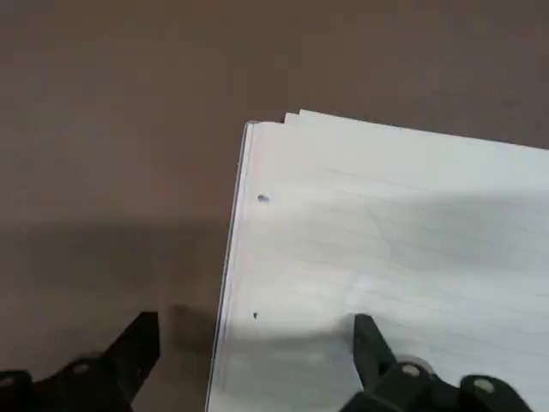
The arm brings its fingertips to the page located at (387, 239) by translating the gripper 5.6 cm to the right, 4.0 cm up and 0.8 cm back.
